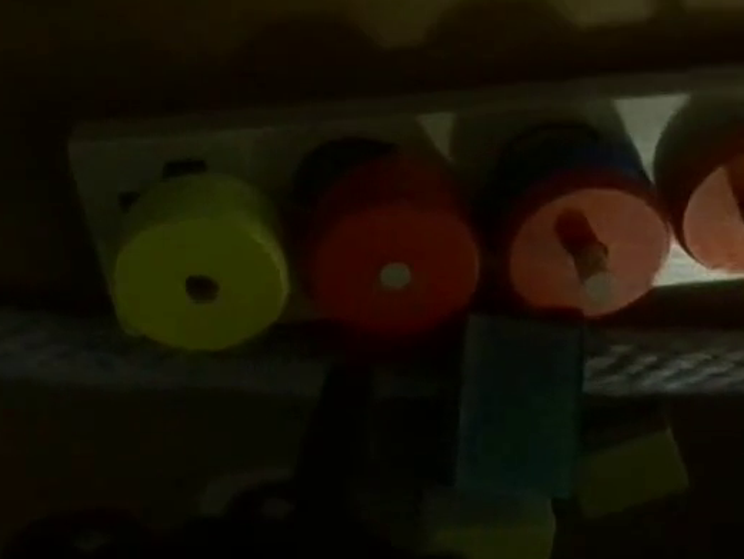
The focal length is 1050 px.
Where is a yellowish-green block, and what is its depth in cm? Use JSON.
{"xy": [489, 529], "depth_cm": 26.6}
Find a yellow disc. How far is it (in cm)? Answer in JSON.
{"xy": [203, 262], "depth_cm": 21.5}
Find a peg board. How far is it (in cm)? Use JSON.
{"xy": [671, 112], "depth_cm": 22.9}
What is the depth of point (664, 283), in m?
0.26
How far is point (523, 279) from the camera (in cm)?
22.6
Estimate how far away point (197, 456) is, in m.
0.29
